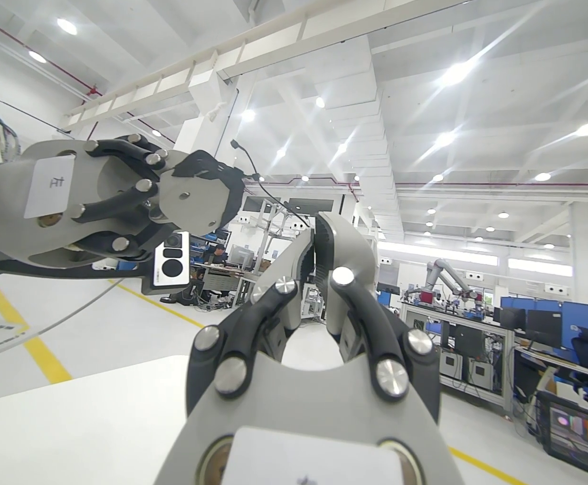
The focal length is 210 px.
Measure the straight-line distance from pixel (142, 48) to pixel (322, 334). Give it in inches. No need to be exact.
Measured in 3D, the distance from pixel (142, 48) to pixel (322, 334) is 276 inches.
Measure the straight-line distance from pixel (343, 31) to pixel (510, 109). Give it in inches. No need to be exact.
Measured in 3D, the distance from pixel (343, 31) to pixel (510, 109) is 127 inches.
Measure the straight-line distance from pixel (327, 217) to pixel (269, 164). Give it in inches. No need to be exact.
Measured in 3D, the distance from pixel (327, 217) to pixel (269, 164) is 287 inches.
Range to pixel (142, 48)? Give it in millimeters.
Pixel (142, 48) is at a depth of 4607 millimeters.
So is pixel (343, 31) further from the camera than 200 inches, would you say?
nope
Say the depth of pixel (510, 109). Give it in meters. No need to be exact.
Looking through the camera, pixel (510, 109) is about 3.21 meters away.
